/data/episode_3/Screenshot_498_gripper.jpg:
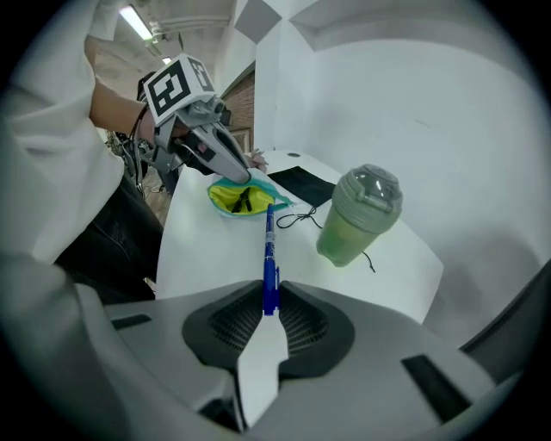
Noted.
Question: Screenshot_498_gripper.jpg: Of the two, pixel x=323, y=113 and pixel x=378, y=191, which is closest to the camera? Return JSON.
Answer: {"estimate": "pixel x=378, y=191"}

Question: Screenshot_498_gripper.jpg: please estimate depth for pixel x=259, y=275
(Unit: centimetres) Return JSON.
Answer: {"estimate_cm": 18.8}

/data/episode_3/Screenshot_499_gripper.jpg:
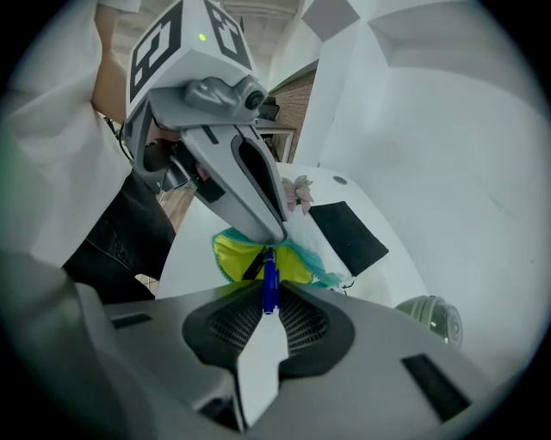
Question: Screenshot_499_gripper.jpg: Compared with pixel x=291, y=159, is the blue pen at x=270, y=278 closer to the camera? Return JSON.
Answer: {"estimate": true}

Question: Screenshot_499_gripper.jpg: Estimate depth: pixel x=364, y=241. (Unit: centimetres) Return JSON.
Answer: {"estimate_cm": 27.3}

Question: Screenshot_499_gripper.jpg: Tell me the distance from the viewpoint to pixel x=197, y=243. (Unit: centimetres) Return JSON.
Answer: {"estimate_cm": 22.2}

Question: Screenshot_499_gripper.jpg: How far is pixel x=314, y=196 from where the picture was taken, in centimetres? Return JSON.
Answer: {"estimate_cm": 38.0}

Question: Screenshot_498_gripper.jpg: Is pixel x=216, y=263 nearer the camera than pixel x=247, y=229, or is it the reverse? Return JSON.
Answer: {"estimate": "pixel x=216, y=263"}

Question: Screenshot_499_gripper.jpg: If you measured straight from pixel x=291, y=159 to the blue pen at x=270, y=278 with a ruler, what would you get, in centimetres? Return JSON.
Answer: {"estimate_cm": 159.9}

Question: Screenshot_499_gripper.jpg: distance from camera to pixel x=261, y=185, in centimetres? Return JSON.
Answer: {"estimate_cm": 12.8}

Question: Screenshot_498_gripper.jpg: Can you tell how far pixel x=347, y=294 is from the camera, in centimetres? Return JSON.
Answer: {"estimate_cm": 16.9}

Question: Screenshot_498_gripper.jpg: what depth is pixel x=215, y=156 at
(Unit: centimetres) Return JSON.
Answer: {"estimate_cm": 15.1}

